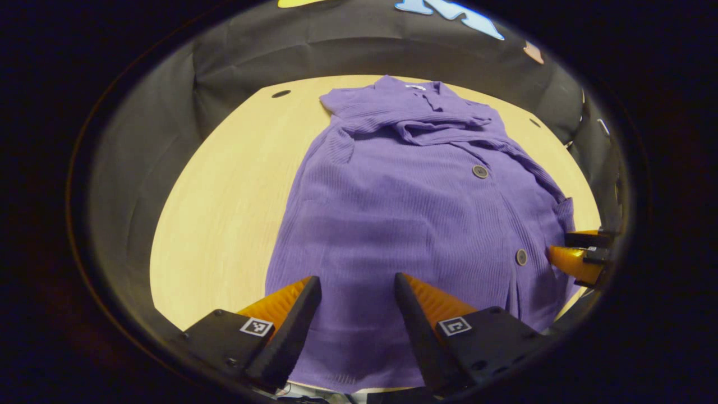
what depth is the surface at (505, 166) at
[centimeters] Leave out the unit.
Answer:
20.7
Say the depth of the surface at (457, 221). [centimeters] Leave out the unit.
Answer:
16.6
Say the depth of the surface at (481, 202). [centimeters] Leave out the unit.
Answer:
18.1
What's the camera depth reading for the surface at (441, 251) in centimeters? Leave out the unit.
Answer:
15.0
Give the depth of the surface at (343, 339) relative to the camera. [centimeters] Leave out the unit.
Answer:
11.5
